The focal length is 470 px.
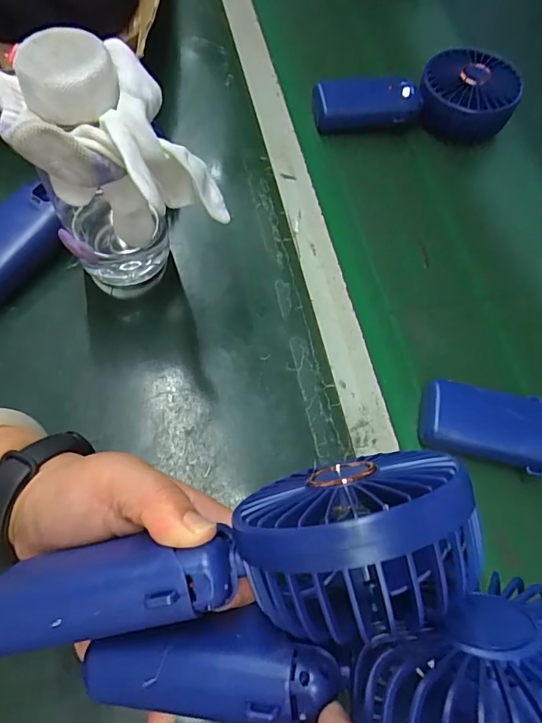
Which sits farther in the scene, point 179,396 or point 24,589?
point 179,396

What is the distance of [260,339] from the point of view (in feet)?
1.063

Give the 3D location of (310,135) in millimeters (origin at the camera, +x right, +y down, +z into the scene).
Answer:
(37, -208, 435)

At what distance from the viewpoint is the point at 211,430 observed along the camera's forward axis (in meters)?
0.300

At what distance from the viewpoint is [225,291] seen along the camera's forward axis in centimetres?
34.0

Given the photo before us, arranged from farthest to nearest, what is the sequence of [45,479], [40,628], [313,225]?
[313,225] → [45,479] → [40,628]

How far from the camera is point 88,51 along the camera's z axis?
216 millimetres

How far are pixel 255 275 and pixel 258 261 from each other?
0.042ft

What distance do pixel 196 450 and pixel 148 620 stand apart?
0.436ft

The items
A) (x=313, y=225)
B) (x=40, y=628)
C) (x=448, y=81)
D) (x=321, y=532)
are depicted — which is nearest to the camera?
(x=321, y=532)

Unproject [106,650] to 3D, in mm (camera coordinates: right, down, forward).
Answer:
(-62, 108, 178)

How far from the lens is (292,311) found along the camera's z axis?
33.6 cm

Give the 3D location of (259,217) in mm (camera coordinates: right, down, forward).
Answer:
(-9, -112, 370)

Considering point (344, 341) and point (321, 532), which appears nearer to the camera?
point (321, 532)

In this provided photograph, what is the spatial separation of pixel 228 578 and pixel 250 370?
0.535ft

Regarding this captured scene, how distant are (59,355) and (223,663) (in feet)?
0.743

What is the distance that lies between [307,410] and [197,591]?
0.158 meters

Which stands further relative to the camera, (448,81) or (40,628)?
(448,81)

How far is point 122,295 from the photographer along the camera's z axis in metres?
0.338

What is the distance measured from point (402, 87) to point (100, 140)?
1.034 ft

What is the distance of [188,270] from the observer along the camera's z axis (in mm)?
351

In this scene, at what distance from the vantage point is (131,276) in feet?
1.099

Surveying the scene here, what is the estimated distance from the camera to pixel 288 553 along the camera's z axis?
147 mm
